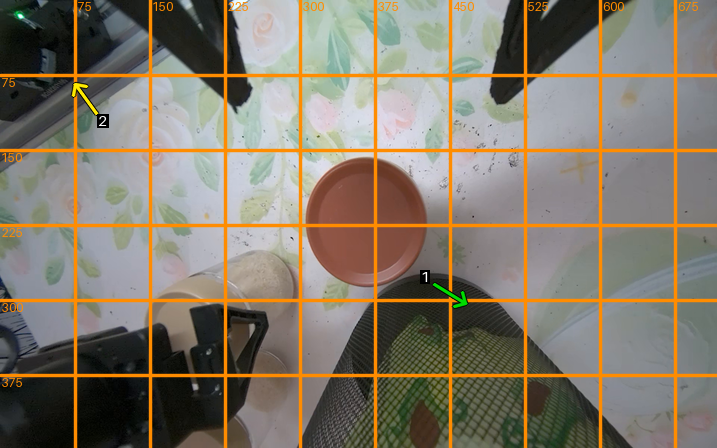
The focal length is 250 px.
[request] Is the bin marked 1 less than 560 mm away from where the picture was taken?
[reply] yes
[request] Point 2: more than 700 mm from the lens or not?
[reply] no
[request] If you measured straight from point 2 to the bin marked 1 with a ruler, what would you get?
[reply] 496 mm
